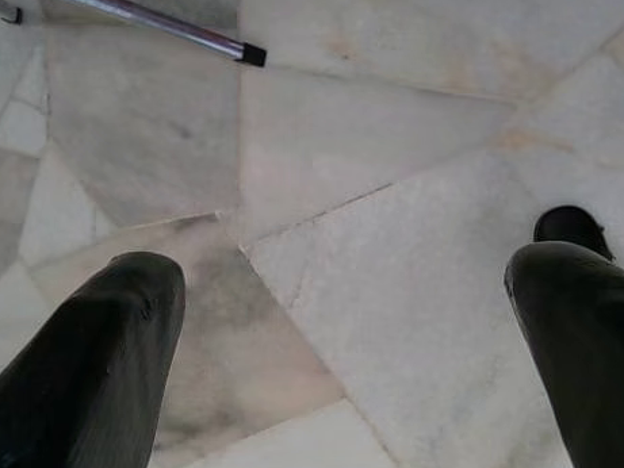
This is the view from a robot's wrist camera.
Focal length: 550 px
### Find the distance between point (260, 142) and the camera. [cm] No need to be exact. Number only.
69

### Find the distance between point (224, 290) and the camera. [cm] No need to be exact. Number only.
72

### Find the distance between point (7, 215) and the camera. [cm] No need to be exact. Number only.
84

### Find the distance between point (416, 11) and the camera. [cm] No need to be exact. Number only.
63

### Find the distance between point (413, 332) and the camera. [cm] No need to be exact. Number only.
64

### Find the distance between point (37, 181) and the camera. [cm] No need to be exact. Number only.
81

